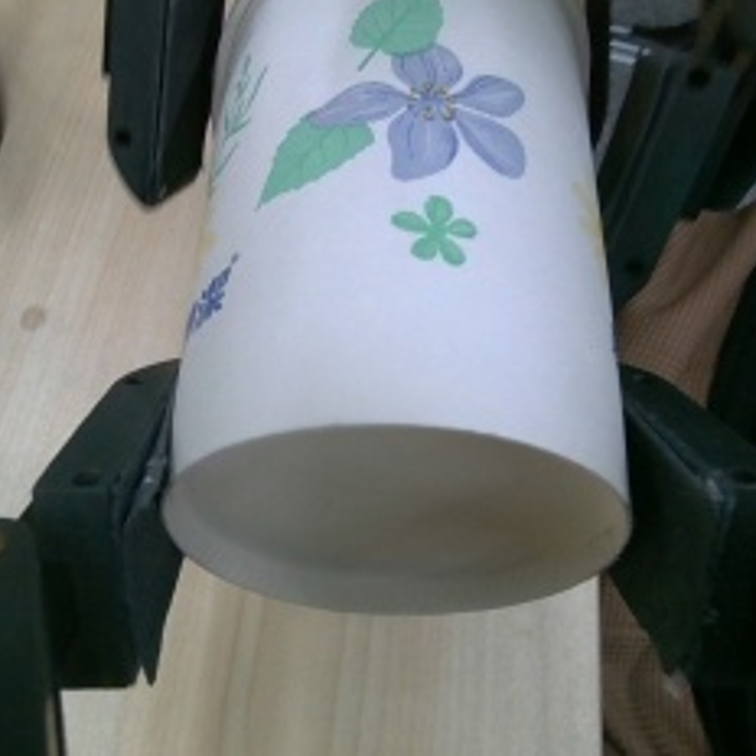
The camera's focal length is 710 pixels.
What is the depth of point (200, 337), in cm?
7.3
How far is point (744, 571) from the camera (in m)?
0.062
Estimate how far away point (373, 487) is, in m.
0.067
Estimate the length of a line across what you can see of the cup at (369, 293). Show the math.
True span ≈ 4.3 cm
Opposite edges: (197, 293), (607, 293)
Apparent span = 607 - 197 = 410 px
